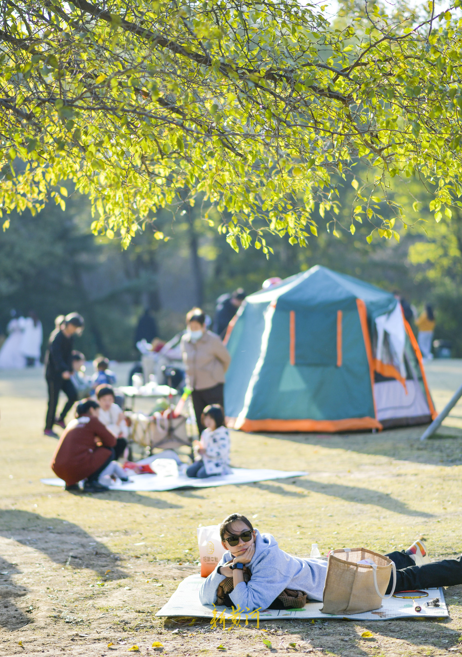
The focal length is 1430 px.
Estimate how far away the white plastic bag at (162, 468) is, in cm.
1659.4
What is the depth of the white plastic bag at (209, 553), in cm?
898.4
